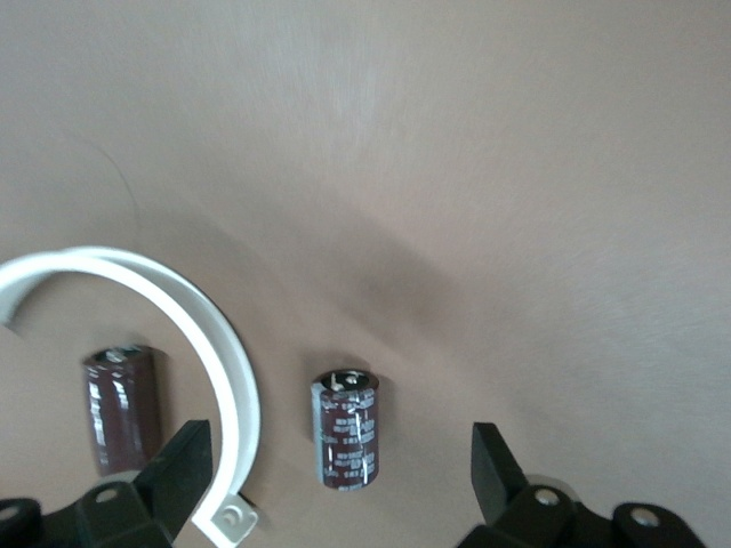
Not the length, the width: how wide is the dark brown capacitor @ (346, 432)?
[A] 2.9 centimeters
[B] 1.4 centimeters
[A]
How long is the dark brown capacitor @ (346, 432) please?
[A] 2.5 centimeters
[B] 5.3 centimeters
[B]
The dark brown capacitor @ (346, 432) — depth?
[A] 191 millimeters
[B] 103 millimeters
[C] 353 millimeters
[A]
